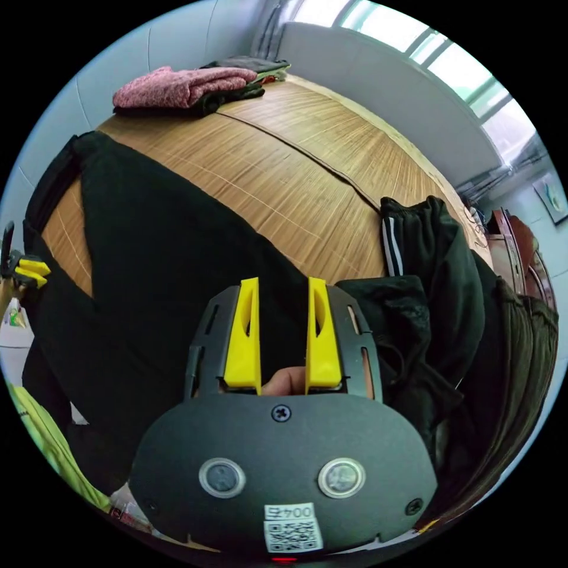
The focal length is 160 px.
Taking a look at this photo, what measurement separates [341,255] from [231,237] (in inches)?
7.12

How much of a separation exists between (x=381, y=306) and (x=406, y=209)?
26.6 centimetres

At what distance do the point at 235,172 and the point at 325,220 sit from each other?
0.628 ft

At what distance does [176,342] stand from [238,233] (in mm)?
163

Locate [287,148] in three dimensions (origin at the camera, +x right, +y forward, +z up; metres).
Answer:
(0.005, 0.294, 0.316)

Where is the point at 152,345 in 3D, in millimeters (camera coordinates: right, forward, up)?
(-166, 159, -70)

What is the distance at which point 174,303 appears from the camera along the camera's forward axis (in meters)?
0.175

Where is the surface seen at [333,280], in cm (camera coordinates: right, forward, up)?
(7.8, 25.8, 1.4)

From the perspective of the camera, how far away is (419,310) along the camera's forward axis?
0.693 feet

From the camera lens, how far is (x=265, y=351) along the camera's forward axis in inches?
7.62

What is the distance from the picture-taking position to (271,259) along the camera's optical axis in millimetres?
222

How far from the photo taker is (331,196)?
29.2cm

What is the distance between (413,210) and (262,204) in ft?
1.195

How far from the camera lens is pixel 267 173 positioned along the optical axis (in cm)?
26.8

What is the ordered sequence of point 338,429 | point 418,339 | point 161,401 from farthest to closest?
point 418,339
point 161,401
point 338,429

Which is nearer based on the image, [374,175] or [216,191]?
[216,191]

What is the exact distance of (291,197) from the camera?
269 mm

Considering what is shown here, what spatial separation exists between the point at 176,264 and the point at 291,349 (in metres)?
0.184

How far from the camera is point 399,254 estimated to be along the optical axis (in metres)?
0.275

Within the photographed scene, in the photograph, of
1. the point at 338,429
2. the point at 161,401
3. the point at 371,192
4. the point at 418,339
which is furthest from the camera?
the point at 371,192

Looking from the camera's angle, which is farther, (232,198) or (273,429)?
(232,198)

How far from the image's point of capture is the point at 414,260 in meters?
0.267

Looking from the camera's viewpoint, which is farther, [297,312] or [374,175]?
[374,175]
